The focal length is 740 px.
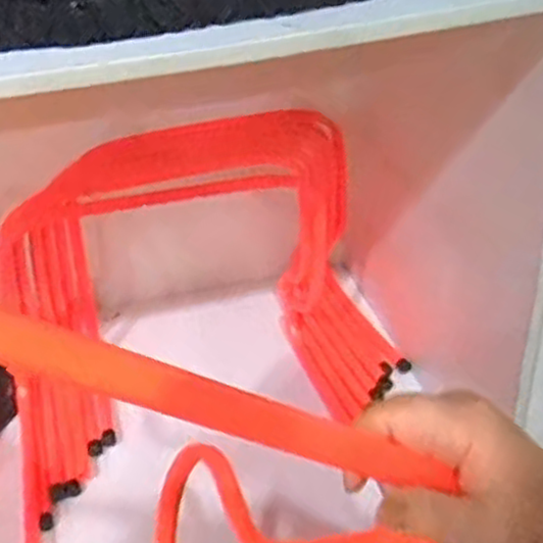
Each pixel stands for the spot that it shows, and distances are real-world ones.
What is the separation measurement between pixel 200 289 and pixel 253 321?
130 millimetres

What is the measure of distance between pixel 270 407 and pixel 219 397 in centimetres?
3.3

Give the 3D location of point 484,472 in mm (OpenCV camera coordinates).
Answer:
(99, 92, 377)

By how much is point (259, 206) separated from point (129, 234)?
24.6 cm

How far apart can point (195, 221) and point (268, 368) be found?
36.6 centimetres

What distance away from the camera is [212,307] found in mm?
1477

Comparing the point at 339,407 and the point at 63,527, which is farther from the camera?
the point at 339,407

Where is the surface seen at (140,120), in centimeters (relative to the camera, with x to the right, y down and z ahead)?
(-22.9, -26.1, 125.3)

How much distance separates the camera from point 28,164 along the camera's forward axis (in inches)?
47.25

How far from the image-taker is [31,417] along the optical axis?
1.142 m

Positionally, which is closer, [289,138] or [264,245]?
[289,138]

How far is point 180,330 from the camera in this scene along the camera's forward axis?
4.860 ft

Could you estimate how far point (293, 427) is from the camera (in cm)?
34.1

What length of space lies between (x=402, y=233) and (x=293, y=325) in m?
0.286

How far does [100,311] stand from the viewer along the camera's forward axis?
1400 millimetres

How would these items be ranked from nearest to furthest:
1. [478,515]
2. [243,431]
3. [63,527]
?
[243,431] → [478,515] → [63,527]

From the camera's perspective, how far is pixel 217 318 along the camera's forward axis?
58.69 inches

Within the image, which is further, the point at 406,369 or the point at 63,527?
the point at 406,369

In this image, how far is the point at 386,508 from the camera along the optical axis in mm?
360

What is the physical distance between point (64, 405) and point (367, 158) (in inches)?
25.74

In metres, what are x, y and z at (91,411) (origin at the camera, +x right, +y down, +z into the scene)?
(-0.284, 0.215, 1.183)

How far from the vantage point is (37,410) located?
1152 mm

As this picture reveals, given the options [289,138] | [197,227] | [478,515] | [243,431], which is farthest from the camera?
[197,227]
